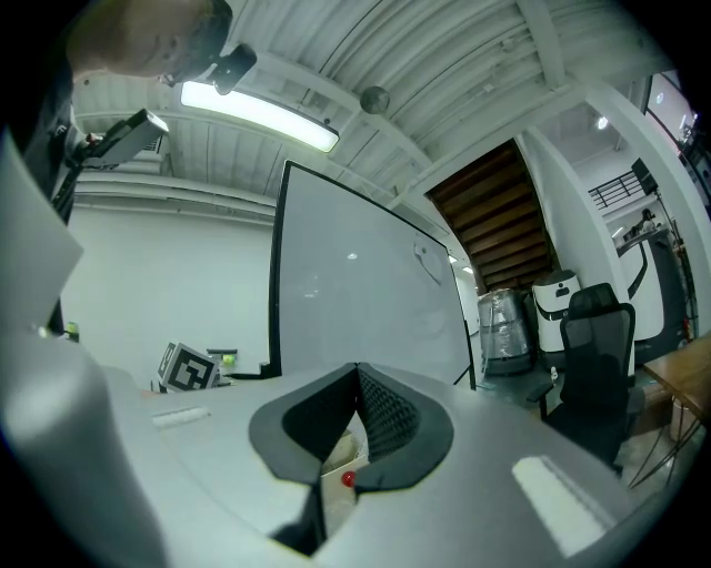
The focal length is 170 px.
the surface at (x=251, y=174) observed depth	151 cm
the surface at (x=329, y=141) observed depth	106 cm
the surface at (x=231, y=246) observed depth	165 cm
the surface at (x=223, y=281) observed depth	152 cm
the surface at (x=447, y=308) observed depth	89 cm
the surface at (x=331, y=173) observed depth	173 cm
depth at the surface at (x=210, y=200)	131 cm
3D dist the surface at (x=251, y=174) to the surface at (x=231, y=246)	85 cm
